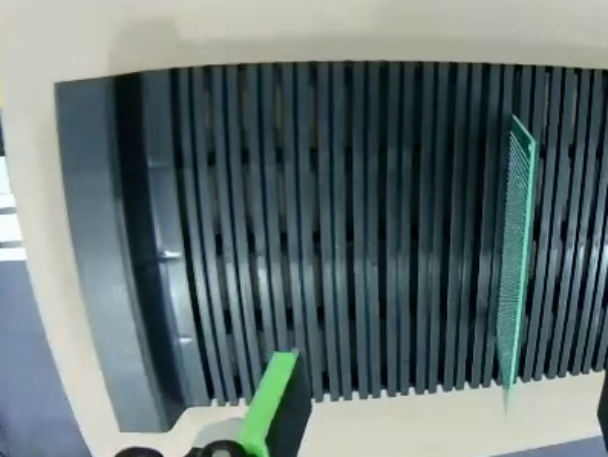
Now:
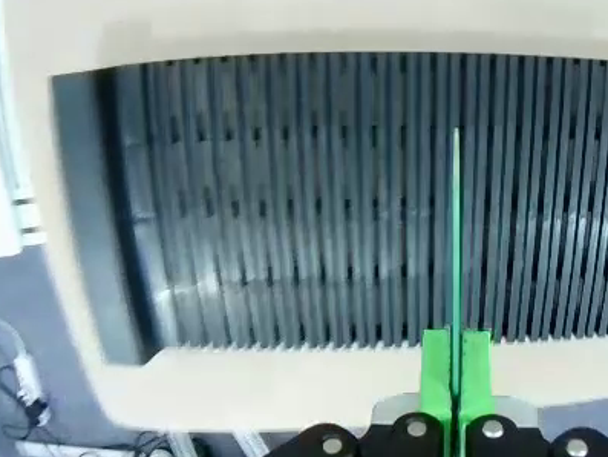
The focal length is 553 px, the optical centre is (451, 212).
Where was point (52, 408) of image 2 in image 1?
[2, 426]
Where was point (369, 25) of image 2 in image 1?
[446, 29]
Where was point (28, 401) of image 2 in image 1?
out of view
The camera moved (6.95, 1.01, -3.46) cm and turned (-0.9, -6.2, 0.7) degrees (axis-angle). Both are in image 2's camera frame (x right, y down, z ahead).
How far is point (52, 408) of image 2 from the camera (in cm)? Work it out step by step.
Same point in image 1: (2, 426)
Lens distortion: too large to triangulate
Estimated depth ≈ 134.6 cm
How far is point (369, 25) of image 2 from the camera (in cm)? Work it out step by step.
Same point in image 1: (446, 29)
Lens distortion: too large to triangulate
Estimated depth ≈ 29.1 cm
